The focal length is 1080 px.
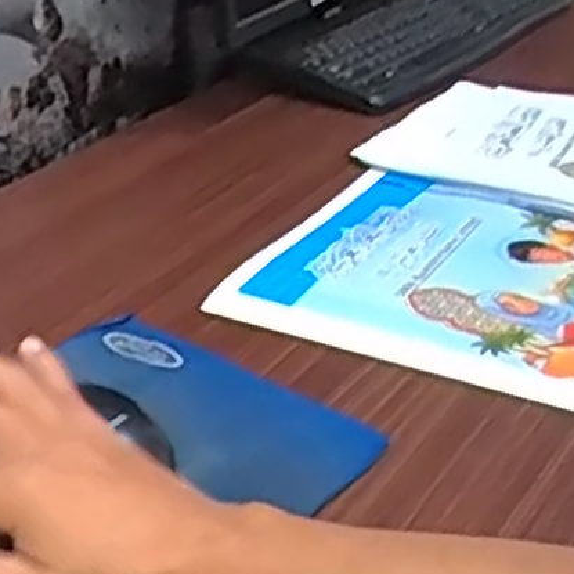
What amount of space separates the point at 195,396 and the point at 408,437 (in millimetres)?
131

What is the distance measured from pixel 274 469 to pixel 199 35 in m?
0.633

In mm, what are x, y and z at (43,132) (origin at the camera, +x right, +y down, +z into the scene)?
(-206, -130, 942)

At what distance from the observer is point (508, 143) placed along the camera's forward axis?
0.935 m

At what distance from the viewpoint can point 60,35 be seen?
93.4 cm

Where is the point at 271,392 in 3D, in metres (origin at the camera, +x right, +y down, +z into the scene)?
(-0.009, 0.059, 0.605)

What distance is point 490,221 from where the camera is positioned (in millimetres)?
805

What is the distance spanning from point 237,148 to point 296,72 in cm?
15.2

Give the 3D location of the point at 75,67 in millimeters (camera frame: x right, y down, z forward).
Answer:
(-181, -187, 957)

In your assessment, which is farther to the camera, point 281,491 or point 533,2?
point 533,2

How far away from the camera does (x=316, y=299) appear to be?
0.696 m

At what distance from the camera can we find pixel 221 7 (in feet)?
3.093

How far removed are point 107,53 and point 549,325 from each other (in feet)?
1.682

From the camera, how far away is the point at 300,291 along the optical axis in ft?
2.299

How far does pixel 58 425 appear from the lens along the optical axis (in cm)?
45.6

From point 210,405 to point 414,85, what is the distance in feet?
1.790

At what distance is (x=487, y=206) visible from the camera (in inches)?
32.31

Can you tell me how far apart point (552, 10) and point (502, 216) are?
2.243 feet

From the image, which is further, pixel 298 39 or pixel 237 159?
pixel 298 39

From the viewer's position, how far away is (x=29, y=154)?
937 millimetres

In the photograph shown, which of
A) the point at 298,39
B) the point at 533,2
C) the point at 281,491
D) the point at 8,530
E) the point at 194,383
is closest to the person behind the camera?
the point at 8,530

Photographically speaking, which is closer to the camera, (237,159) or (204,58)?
(237,159)

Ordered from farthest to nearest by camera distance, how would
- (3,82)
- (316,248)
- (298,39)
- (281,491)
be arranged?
(298,39), (3,82), (316,248), (281,491)
